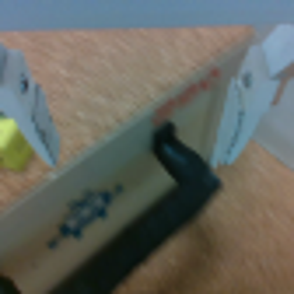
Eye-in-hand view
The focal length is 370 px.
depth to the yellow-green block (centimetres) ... 25
